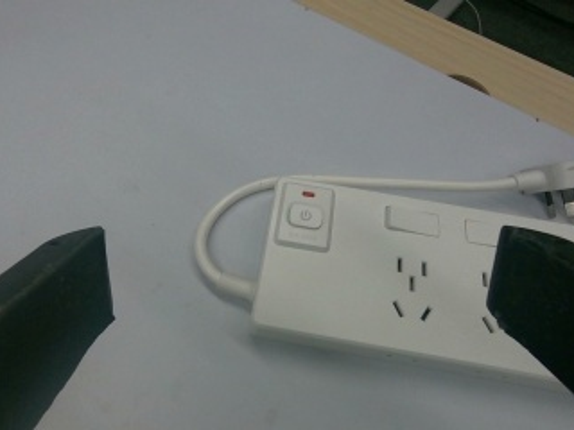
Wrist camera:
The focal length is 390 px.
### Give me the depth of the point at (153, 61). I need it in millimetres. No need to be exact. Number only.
288

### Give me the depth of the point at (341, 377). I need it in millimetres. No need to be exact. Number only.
200

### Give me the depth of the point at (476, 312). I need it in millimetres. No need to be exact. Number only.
197

